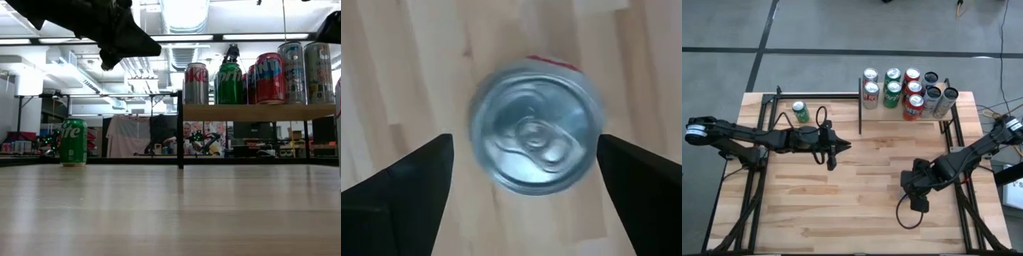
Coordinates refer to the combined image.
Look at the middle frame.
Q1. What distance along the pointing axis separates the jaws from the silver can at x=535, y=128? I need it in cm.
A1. 0.6 centimeters

